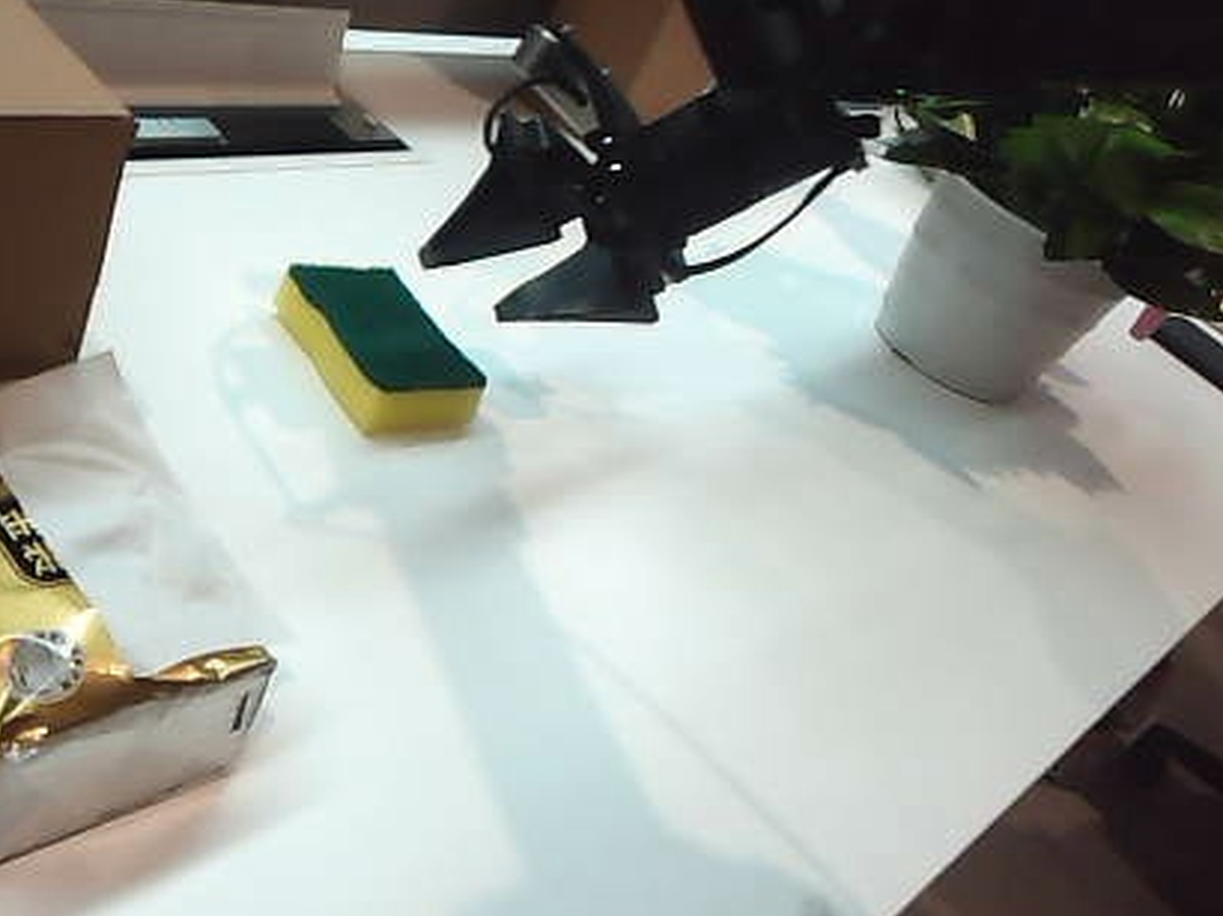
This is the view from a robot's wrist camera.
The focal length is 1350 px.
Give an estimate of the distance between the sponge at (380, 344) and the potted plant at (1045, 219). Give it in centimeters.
46 centimetres.
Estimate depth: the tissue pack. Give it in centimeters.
40 centimetres.
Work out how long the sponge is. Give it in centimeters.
12 centimetres.
